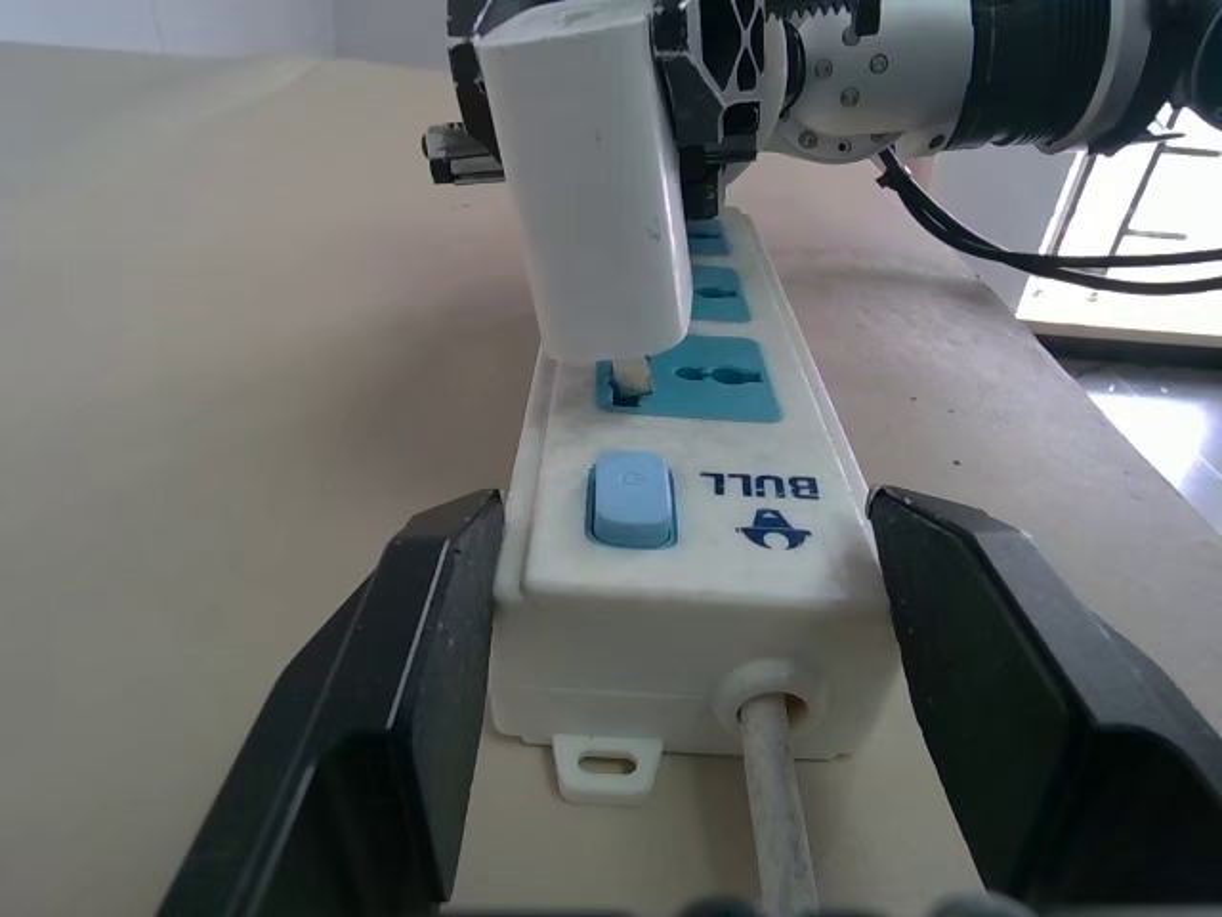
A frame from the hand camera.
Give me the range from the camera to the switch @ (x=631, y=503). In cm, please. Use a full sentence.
The distance between the lens and the switch @ (x=631, y=503) is 10.8 centimetres.

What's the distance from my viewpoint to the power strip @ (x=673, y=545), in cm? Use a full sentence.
The depth of the power strip @ (x=673, y=545) is 10.5 centimetres.

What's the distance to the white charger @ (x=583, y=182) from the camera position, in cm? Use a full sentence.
In this image, the depth of the white charger @ (x=583, y=182) is roughly 9.4 centimetres.

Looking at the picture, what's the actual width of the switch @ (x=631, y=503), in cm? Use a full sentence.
The estimated width of the switch @ (x=631, y=503) is 1.3 centimetres.

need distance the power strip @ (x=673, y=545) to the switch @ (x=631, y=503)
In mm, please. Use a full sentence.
The vector from the power strip @ (x=673, y=545) to the switch @ (x=631, y=503) has a length of 9 millimetres.

